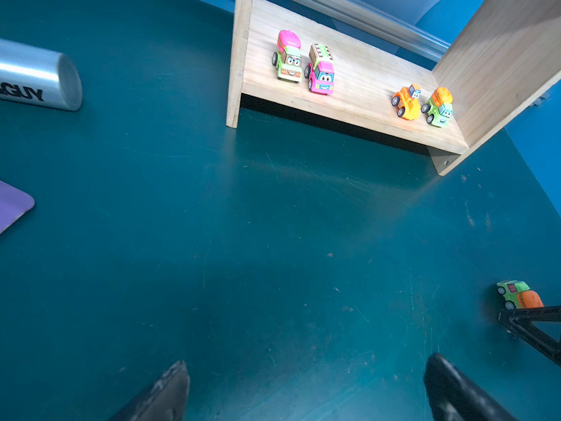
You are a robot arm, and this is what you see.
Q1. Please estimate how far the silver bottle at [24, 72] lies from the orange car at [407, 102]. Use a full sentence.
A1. In the real scene, the silver bottle at [24, 72] and the orange car at [407, 102] are separated by 414 mm, point to point.

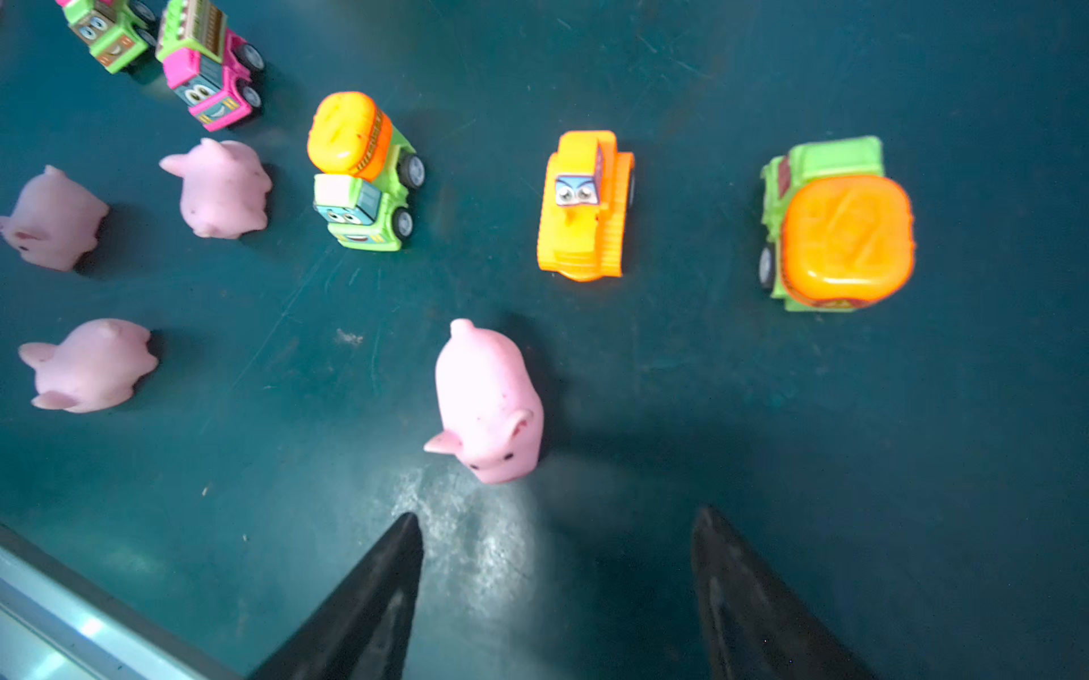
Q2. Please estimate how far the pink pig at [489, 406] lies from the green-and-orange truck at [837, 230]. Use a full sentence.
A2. In the real scene, the pink pig at [489, 406] and the green-and-orange truck at [837, 230] are separated by 99 mm, point to point.

